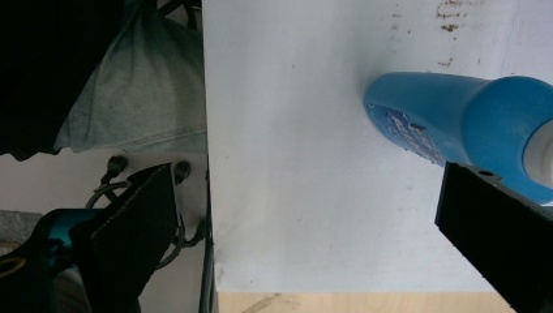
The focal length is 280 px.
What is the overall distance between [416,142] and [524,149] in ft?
0.29

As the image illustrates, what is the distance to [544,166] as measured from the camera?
11.7cm

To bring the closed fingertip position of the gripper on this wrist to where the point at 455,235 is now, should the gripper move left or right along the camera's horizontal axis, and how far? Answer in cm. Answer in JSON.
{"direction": "right", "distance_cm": 4.9}

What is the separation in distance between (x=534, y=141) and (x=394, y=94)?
0.363 feet

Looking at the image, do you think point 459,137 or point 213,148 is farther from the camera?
point 213,148

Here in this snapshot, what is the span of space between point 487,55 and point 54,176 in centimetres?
115.7

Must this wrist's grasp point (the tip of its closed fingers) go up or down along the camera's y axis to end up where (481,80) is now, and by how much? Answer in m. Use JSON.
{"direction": "up", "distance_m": 0.047}

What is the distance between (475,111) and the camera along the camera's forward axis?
0.449 ft

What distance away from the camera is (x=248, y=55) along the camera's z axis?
0.28 meters

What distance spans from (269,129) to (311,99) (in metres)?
0.05

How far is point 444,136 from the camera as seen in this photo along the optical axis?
16.2 centimetres

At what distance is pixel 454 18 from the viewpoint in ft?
0.90

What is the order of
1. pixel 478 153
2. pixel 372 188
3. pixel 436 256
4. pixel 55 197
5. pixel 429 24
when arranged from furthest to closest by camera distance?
pixel 55 197 > pixel 436 256 > pixel 372 188 > pixel 429 24 > pixel 478 153

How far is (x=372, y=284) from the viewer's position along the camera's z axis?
1.157ft

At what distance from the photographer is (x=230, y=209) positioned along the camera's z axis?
1.053 ft

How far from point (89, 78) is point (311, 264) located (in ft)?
1.14

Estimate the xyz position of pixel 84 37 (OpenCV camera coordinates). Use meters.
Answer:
(-0.206, -0.127, 0.301)

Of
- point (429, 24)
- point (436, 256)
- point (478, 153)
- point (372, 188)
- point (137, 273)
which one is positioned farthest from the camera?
point (436, 256)

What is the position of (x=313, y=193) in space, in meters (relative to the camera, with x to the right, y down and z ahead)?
(0.042, 0.042, 0.317)

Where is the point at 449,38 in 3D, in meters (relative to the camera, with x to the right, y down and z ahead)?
(0.171, -0.116, 0.277)

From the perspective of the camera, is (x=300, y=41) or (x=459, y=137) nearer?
(x=459, y=137)

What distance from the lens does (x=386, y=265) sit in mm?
345

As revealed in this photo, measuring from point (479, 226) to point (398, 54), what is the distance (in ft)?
0.79

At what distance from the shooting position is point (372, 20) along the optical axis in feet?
0.89

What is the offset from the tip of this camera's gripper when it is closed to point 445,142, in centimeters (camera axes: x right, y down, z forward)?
(9.0, -1.4, 5.2)

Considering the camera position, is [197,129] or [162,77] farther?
[197,129]

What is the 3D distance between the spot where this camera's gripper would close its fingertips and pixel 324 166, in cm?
20.1
